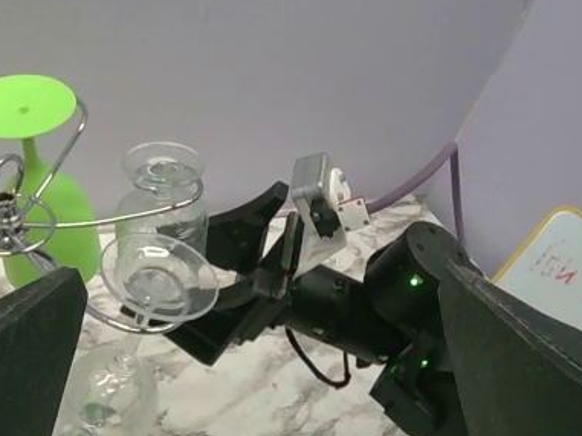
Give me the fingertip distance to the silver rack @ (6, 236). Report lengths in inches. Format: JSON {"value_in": 10.4}
